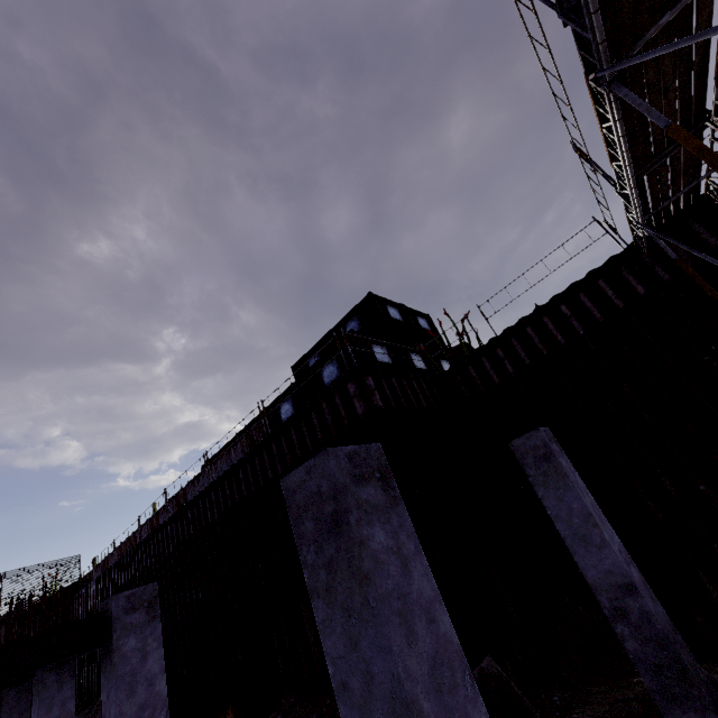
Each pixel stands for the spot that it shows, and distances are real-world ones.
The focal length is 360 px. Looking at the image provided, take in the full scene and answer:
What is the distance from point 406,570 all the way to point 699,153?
4.37m

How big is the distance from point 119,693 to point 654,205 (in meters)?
12.4

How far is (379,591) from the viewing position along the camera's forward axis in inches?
85.6

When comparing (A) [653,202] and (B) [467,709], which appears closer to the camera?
(B) [467,709]

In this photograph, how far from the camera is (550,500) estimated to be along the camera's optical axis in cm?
598

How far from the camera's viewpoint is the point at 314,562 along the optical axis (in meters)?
2.50

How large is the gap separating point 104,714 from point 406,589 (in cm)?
549

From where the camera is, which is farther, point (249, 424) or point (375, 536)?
point (249, 424)

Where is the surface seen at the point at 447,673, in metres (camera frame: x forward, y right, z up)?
(2.17, 0.53, -1.90)

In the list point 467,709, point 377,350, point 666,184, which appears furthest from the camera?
point 377,350

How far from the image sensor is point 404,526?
2633 mm

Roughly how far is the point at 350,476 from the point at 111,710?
17.3ft

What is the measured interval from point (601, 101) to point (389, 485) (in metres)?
5.78

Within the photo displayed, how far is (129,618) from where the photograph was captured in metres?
5.11

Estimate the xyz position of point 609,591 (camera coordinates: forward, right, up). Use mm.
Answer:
(5332, 3724, -3457)

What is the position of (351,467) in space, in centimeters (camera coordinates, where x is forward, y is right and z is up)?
(261, -5, -79)

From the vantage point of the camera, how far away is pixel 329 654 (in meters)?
2.32

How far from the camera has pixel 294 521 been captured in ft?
8.82

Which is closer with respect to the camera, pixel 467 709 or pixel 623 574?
pixel 467 709

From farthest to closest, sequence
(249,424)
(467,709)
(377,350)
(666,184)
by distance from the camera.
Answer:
(249,424)
(377,350)
(666,184)
(467,709)

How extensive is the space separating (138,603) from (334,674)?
4590 millimetres

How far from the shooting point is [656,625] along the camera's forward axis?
16.2 ft

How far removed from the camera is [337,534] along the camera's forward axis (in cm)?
239
